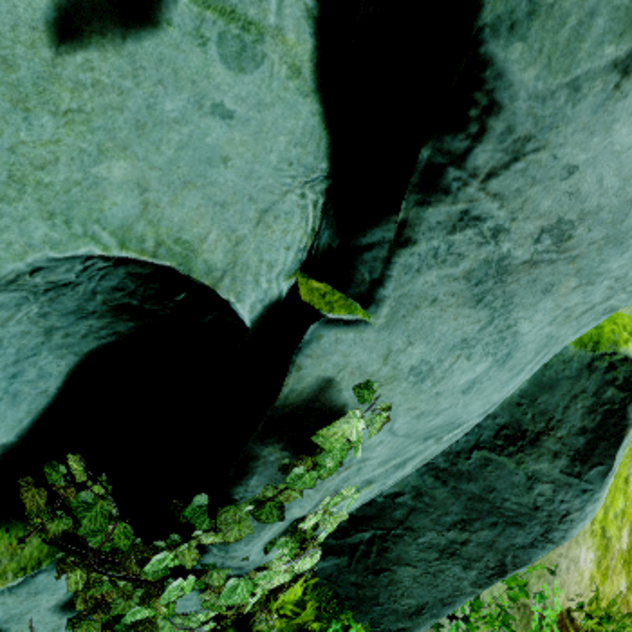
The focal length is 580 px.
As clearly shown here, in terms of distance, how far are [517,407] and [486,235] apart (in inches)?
62.7

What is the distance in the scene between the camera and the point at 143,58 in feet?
5.64

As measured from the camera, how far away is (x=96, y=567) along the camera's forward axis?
9.01ft

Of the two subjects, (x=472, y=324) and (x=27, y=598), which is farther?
(x=27, y=598)

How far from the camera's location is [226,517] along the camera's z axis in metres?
2.66

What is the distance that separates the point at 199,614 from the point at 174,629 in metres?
0.15

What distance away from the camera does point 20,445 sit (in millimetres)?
2753

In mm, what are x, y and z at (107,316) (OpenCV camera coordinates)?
(-794, 4, 2273)

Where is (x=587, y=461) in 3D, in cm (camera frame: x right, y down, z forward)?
(167, 89, 343)

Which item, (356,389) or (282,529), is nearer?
(356,389)

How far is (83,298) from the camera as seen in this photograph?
6.98ft

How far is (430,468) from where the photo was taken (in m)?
3.59

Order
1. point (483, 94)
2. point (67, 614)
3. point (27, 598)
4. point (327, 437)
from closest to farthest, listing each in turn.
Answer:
point (483, 94) → point (327, 437) → point (27, 598) → point (67, 614)

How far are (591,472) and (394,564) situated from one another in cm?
142

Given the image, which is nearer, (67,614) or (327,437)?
(327,437)

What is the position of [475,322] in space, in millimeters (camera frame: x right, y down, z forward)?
(702, 28, 2472)

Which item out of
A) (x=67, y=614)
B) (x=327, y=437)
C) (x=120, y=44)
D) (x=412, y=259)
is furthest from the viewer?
(x=67, y=614)

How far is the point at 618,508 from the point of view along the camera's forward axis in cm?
575

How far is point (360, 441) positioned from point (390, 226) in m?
0.97

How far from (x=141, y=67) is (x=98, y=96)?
0.15m

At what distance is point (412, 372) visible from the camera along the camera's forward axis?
8.21 ft

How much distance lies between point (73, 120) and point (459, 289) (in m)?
1.50

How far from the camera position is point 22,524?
283 cm
